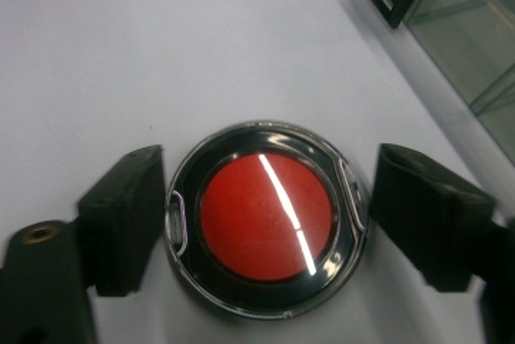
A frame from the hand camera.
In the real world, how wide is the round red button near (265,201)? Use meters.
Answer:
0.040
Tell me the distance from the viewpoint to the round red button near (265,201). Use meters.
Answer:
0.097
